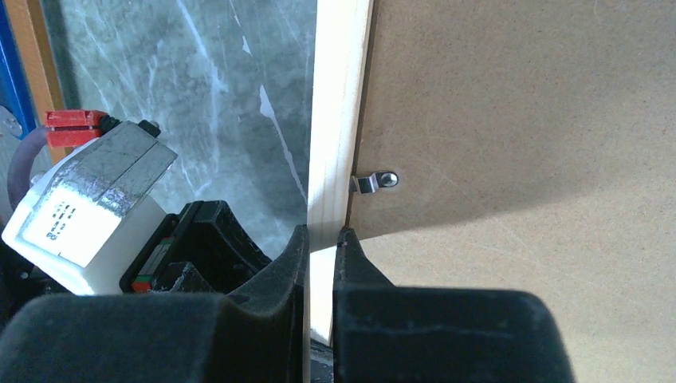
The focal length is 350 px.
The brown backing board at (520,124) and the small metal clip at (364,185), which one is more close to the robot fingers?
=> small metal clip
